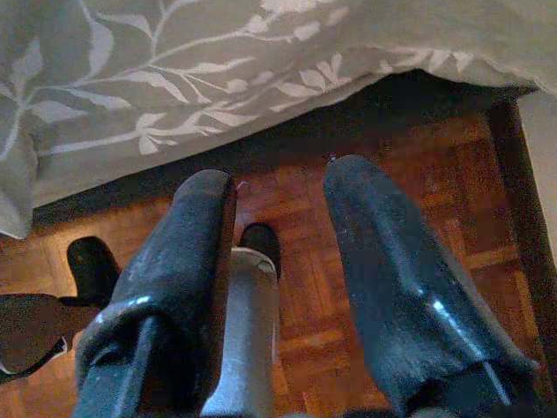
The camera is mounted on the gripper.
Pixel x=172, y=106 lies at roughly 23.5 centimetres from the camera.
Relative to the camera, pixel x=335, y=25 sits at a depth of 19.2 centimetres.
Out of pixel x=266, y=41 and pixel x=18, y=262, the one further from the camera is pixel x=18, y=262.
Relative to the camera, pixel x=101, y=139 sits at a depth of 24.2 centimetres.
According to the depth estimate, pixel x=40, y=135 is 22.4 centimetres from the camera.
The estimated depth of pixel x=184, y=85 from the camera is 21.8 centimetres.
